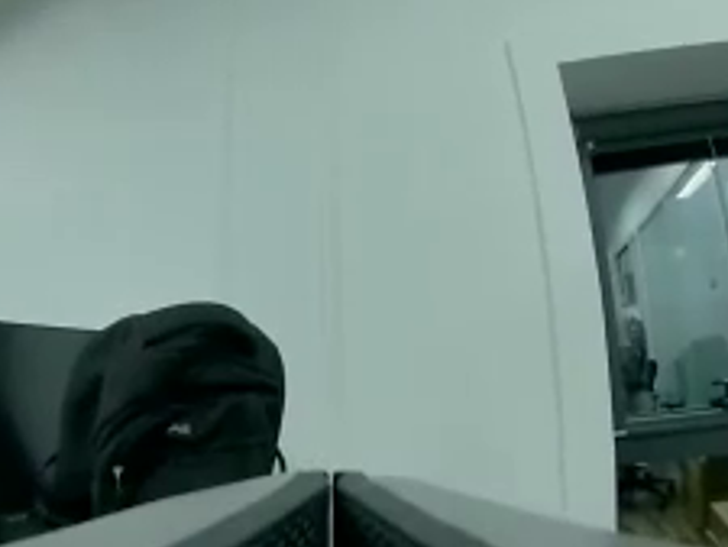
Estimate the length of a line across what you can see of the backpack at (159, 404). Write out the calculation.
True size ≈ 29.8 cm
Opposite edges: (58, 430), (281, 374)
Size in the image = √((281 - 58)² + (430 - 374)²) = 230 px
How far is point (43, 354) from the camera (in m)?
0.842
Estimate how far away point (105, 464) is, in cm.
48.1
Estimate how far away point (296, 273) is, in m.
1.180
